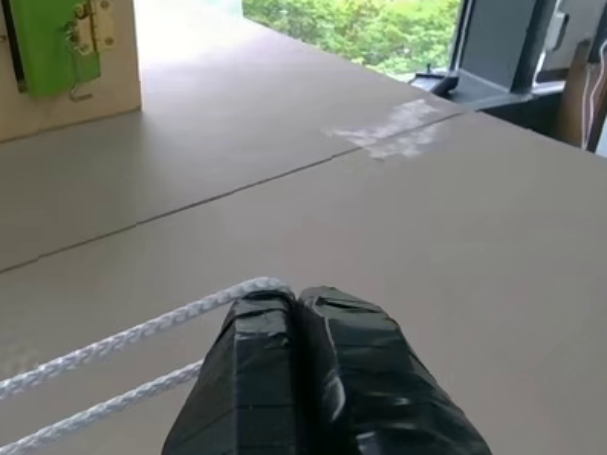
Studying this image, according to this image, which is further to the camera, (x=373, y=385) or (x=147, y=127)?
(x=147, y=127)

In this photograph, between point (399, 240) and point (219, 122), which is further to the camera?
point (219, 122)

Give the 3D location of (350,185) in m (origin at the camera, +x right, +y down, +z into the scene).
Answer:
(0.025, -0.023, 0.337)

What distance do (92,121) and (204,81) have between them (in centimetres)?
10.6

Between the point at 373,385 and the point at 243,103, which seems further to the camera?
the point at 243,103

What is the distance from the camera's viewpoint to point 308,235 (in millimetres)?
289

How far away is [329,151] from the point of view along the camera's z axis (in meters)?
0.37

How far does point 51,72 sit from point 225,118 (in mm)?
115

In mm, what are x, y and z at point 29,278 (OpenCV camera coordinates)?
(-118, 22, 247)

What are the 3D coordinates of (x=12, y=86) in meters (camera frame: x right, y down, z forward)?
(-0.176, -0.087, 0.351)

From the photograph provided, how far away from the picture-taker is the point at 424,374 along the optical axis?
7.1cm

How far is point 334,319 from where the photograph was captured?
0.08 meters

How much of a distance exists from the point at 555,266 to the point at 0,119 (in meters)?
0.32

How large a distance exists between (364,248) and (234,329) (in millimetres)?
205

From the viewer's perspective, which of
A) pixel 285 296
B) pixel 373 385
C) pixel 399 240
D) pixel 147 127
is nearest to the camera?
pixel 373 385

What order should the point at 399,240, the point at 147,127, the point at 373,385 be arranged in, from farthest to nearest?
the point at 147,127 > the point at 399,240 > the point at 373,385

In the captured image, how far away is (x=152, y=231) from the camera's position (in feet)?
0.93

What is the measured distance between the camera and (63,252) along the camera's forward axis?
264 mm

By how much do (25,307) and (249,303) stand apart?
6.88 inches

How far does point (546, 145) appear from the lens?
1.295ft

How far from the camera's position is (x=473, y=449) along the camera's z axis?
0.07 m

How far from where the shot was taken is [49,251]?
26.5 centimetres

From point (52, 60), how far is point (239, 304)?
320 mm
